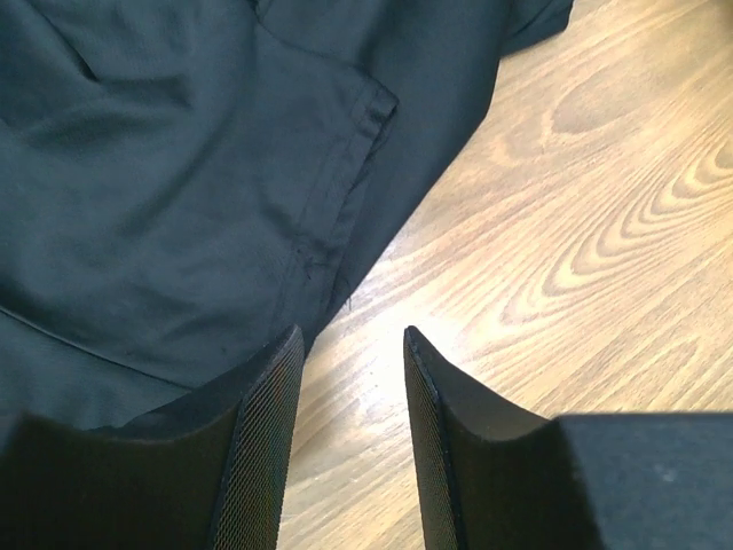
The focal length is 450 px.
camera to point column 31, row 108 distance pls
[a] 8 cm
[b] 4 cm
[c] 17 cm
c
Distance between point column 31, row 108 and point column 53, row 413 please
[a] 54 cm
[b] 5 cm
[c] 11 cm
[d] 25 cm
c
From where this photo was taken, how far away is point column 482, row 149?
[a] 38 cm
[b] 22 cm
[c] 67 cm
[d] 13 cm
b
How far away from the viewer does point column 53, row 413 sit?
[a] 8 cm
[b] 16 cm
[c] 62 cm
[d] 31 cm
b
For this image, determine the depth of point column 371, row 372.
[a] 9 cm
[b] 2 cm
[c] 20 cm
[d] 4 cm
c
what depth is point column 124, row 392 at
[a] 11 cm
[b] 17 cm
b
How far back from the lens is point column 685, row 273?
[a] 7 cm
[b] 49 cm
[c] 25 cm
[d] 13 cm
c
